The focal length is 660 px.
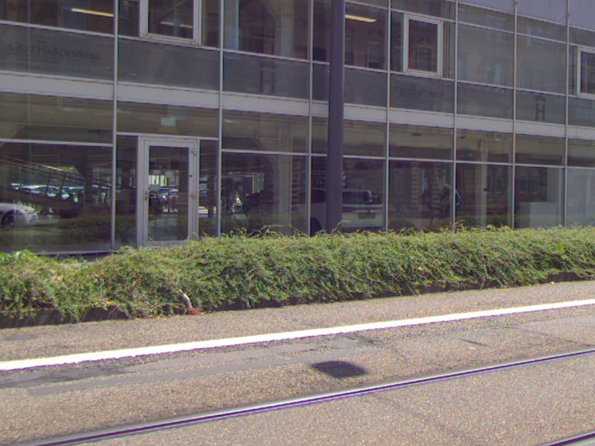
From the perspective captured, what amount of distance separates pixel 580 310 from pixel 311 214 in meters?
8.71

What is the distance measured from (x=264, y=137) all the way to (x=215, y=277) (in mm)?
7395

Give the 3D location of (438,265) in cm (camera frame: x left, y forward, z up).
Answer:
(-221, 1047, -63)

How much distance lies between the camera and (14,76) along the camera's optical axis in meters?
11.6

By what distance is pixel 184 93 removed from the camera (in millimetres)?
13174

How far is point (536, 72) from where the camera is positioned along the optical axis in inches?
734

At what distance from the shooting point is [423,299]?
29.5 feet

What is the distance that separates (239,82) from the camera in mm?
13869

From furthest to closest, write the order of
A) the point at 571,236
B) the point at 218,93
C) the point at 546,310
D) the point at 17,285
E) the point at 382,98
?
the point at 382,98 → the point at 218,93 → the point at 571,236 → the point at 546,310 → the point at 17,285

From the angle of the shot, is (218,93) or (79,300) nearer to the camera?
(79,300)

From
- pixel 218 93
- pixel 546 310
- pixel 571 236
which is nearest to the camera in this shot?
pixel 546 310

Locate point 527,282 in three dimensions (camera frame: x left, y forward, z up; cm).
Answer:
(-370, 1073, -91)

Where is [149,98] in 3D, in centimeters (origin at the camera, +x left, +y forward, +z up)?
(287, 1278, 233)

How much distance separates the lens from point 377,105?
15.6 m

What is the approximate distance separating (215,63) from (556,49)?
10.9m

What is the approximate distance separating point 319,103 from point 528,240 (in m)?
5.57

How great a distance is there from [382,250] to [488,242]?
2.29 m

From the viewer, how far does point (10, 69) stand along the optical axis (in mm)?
11533

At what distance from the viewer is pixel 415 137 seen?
17.7 metres

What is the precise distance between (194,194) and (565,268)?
7153mm

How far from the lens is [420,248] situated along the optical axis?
1040 cm

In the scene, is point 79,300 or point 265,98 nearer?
point 79,300

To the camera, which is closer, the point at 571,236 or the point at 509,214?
the point at 571,236
